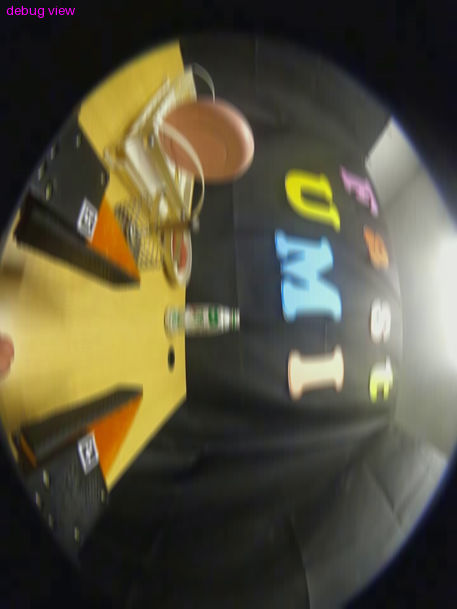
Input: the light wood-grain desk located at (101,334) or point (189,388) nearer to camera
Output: the light wood-grain desk located at (101,334)
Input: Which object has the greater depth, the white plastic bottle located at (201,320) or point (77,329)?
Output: the white plastic bottle located at (201,320)
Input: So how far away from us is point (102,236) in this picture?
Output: about 8.9 cm
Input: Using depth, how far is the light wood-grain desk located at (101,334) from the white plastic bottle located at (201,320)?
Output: about 27.6 cm
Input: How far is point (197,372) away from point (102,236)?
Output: about 65.0 cm
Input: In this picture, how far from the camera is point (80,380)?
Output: about 15.0 cm
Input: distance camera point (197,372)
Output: about 67.7 cm
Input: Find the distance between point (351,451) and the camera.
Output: about 54.1 cm
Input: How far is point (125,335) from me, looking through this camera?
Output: about 27.2 cm
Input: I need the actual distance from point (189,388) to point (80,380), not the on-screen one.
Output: about 56.7 cm
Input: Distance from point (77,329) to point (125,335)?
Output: about 11.6 cm
